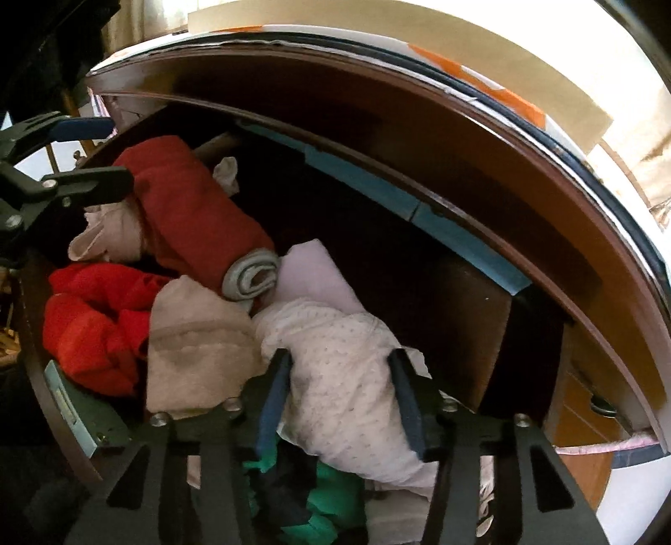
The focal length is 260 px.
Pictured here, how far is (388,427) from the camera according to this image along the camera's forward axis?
0.092m

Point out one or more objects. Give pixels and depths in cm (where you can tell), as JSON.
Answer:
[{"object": "open drawer", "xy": [63, 403]}, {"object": "white dotted underwear roll", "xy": [344, 390], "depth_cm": 10.0}]

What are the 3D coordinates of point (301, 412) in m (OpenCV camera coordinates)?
(-0.016, 0.052, 0.098)

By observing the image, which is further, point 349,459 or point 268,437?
point 349,459

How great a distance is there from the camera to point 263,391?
0.083m

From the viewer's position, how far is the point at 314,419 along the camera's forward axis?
0.096 metres

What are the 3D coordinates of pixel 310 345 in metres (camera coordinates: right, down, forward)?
(-0.013, 0.025, 0.111)

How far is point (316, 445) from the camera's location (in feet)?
0.309

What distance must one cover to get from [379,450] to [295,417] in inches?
1.50

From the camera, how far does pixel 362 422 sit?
0.094 metres

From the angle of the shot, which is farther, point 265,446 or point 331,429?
point 331,429

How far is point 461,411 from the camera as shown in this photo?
7.0 centimetres

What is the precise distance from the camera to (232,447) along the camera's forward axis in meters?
0.054

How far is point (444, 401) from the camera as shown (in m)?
0.077

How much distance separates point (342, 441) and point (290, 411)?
2.6cm

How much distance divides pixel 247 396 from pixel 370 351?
5.6 cm
